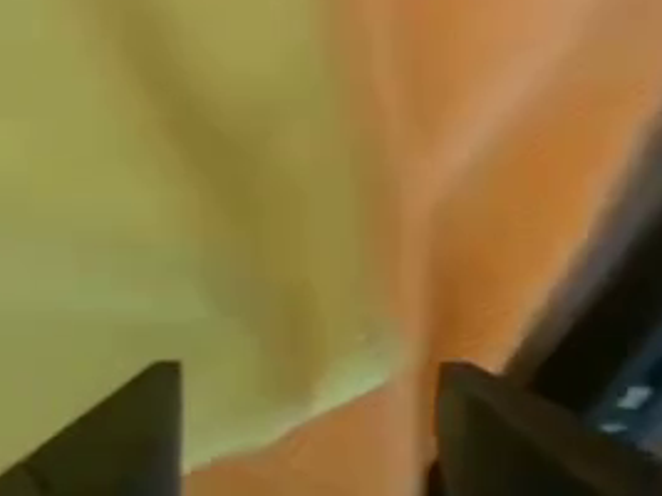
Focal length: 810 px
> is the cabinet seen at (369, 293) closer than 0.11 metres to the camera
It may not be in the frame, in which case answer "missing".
missing
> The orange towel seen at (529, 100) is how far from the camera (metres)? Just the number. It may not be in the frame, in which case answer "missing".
0.157
